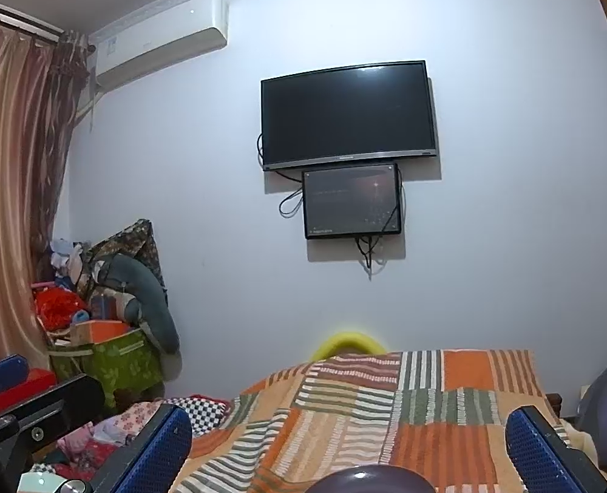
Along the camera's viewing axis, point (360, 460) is 0.54 meters out.
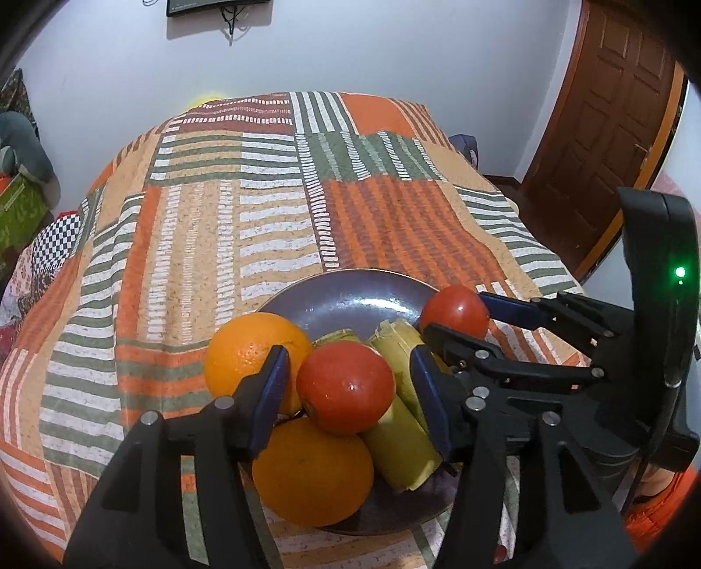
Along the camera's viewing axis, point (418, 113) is 0.49 meters out.
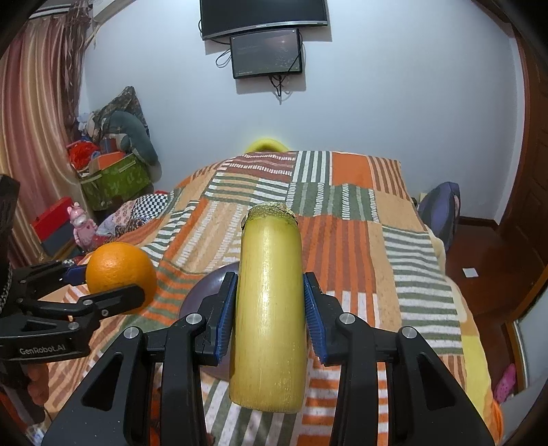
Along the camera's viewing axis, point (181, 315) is 0.27 meters out.
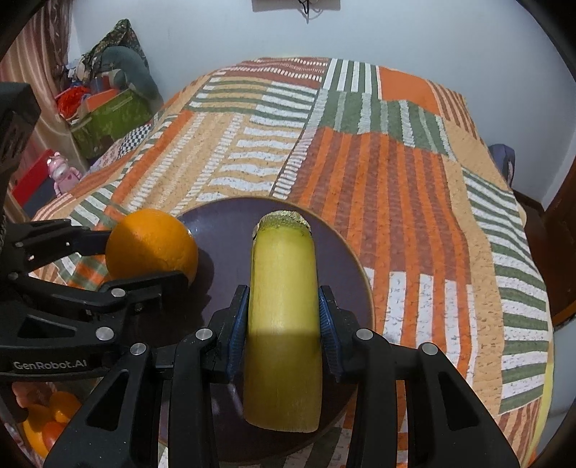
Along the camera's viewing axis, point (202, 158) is 0.25 meters out.
